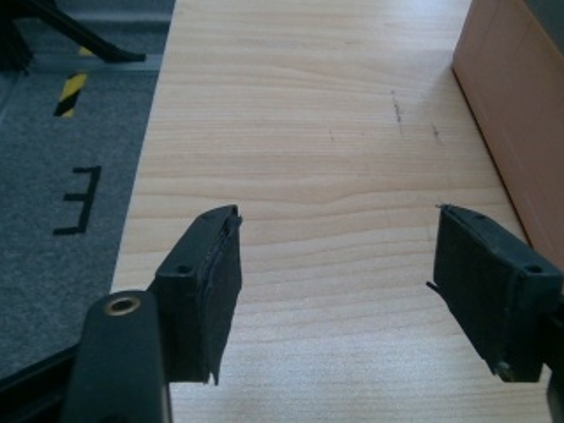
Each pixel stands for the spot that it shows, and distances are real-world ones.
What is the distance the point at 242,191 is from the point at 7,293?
881mm

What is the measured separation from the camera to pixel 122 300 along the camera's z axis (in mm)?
67

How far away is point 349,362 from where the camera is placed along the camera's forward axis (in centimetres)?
15.4

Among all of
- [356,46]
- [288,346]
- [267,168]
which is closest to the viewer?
[288,346]

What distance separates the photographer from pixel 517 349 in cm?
7.0

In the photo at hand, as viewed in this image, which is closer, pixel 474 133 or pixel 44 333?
pixel 474 133

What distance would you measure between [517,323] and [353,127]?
6.90 inches

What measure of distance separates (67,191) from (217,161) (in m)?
0.935

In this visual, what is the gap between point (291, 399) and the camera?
147 mm

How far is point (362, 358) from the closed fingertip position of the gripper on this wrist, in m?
0.070

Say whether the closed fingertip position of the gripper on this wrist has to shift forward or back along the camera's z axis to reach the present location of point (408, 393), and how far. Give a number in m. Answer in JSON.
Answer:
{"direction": "forward", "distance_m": 0.034}

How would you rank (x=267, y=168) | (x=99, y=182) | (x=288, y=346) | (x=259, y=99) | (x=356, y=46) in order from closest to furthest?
(x=288, y=346) < (x=267, y=168) < (x=259, y=99) < (x=356, y=46) < (x=99, y=182)

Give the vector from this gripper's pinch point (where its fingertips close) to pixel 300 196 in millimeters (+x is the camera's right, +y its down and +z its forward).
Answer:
(-5, -15, 88)

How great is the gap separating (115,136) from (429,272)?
110.1cm

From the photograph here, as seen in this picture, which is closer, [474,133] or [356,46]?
[474,133]

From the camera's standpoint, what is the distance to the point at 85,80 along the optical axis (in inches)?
49.13

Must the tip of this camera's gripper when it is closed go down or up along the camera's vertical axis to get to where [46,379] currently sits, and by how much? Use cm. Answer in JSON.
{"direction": "down", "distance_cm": 1.9}

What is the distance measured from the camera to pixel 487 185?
0.203m

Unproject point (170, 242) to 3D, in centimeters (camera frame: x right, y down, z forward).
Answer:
(-5.4, 1.5, 18.9)

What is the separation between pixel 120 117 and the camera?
45.11 inches

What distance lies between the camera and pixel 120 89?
122.0 centimetres

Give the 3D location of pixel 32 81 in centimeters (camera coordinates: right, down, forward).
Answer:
(-79.5, -41.4, 124.7)

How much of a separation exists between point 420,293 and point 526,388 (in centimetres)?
5.3

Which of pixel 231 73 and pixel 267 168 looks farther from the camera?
pixel 231 73

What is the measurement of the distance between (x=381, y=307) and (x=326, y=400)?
45 mm

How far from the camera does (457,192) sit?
0.658 feet

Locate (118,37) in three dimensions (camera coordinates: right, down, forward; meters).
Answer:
(-0.547, -0.584, 1.303)
